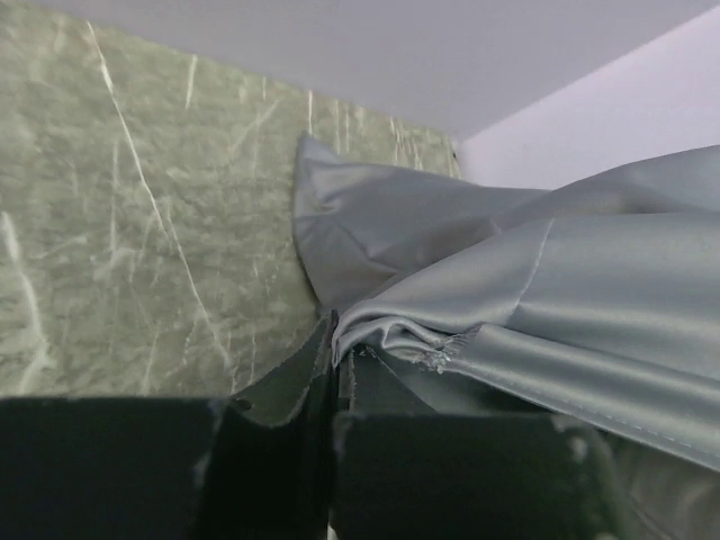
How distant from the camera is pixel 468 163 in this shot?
2.698 feet

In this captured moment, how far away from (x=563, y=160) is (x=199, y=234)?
0.597m

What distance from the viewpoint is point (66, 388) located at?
0.909 ft

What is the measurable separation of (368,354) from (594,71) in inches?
29.34

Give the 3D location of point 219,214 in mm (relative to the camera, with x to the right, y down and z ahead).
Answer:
(-124, -52, 393)

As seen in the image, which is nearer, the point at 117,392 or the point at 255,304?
the point at 117,392

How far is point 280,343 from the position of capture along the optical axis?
0.404 meters

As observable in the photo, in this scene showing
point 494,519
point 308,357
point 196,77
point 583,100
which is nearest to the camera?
point 494,519

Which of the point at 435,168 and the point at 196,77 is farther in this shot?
the point at 435,168

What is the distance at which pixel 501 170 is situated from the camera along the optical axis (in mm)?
783

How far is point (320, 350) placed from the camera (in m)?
0.108

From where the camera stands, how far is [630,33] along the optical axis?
23.10 inches

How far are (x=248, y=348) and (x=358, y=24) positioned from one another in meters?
0.335

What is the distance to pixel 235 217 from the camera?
1.328 ft

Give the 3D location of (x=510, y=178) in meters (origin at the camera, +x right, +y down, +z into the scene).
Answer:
(0.267, -0.166, 0.773)

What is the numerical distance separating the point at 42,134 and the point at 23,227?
71 millimetres

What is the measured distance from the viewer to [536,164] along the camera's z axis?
0.742 m

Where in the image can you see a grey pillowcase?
(428,326)
